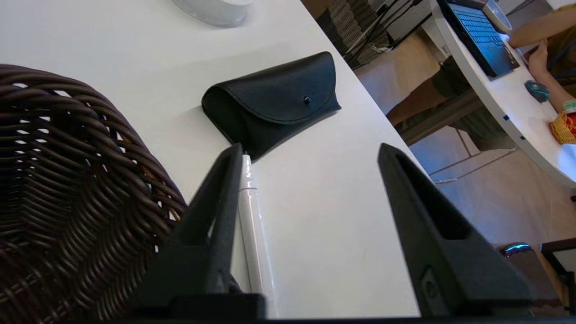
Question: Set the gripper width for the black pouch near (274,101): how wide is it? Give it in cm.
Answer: 7.3 cm or so.

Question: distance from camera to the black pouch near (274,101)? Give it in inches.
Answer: The depth is 10.9 in.

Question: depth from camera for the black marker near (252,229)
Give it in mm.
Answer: 241 mm.

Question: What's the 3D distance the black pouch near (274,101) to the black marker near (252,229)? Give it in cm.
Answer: I'd say 12.0 cm.

